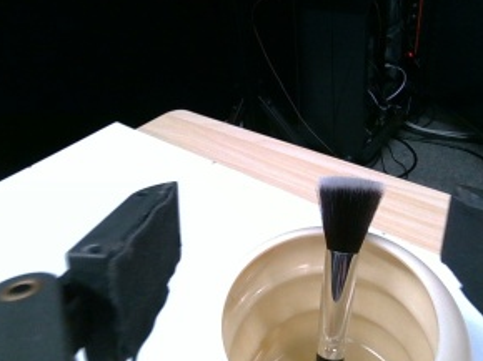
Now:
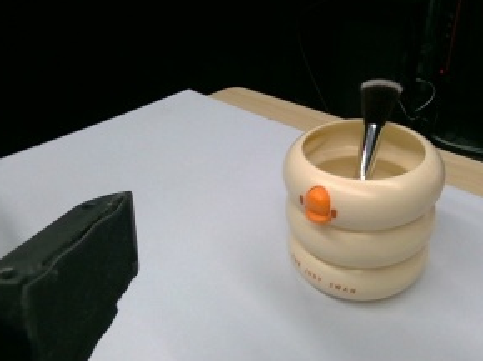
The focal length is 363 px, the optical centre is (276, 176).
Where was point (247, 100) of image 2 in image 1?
[189, 128]
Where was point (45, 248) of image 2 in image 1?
on the gripper
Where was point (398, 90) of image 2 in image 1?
[380, 191]
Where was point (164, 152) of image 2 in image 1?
[72, 227]
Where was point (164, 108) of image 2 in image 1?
[82, 153]
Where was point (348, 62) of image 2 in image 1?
[312, 54]
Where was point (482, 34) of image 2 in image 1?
[450, 12]
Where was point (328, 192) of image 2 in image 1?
out of view
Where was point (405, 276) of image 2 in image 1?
out of view
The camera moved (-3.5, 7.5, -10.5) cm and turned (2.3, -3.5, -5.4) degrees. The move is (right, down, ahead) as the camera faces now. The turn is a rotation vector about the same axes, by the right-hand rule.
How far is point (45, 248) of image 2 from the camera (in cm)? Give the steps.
Match in image 1: it moves with the camera, so can't triangulate
Depth ≈ 6.3 cm
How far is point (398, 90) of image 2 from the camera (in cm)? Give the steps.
Match in image 1: (380, 191)
Lens distortion: small
Without the rotation = (380, 191) rotated by (-2.3, 3.5, 5.4) degrees = (402, 217)
Shift in y = 217 - 90 = 127 px
Pixels from centre = 217 - 176 = 41 px
Depth = (focal length × move down - pixels from centre × move ahead) / shift = (363 × 7.5 - 41 × (-10.5)) / 127 = (2722.5 - (-430.5)) / 127 = 3153 / 127 = 24.8 cm
